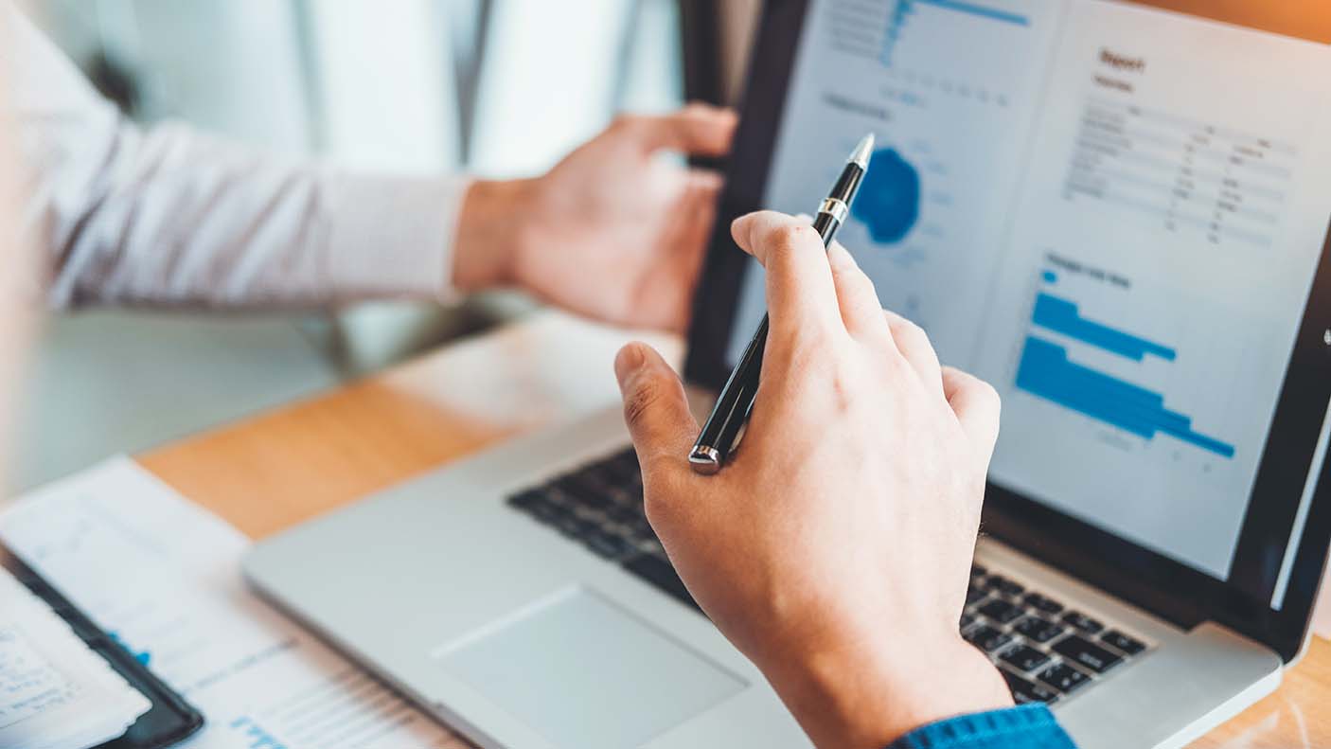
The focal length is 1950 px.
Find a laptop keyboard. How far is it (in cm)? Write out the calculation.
Position in the image: (986, 619)
Edges: (513, 496), (1136, 656)
Span in pixels = √((1136 − 513)² + (656 − 496)²) = 643 px
Actual span ≈ 24.8 cm
Depth = focal length × actual span ÷ span in pixels = 1950 × 24.8 ÷ 643 = 75.2 cm
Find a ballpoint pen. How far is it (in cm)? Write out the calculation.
Position in the image: (753, 357)
Edges: (697, 472), (872, 133)
Span in pixels = √((872 − 697)² + (472 − 133)²) = 382 px
Actual span ≈ 12.6 cm
Depth = focal length × actual span ÷ span in pixels = 1950 × 12.6 ÷ 382 = 64.3 cm
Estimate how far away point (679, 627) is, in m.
0.76
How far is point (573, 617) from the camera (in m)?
0.77
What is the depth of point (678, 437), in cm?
64.3
